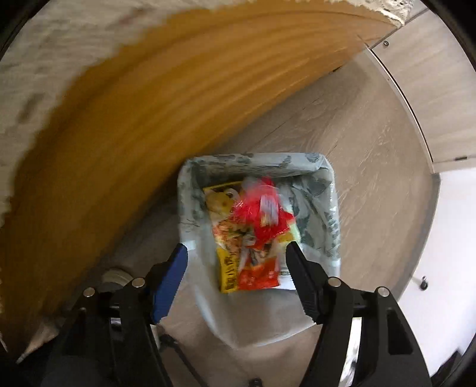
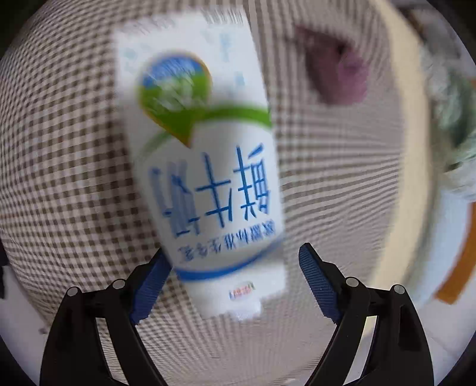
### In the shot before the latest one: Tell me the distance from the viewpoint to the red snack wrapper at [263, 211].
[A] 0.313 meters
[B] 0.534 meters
A

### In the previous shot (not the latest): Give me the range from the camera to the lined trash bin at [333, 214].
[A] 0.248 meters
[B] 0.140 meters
A

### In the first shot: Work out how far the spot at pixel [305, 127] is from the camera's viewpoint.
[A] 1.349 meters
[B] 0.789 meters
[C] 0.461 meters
C

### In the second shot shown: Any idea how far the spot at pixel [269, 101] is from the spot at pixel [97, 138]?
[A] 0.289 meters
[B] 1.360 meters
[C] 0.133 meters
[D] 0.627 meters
C

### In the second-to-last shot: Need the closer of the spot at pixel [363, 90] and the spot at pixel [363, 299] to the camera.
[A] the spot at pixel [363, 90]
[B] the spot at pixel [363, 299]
B

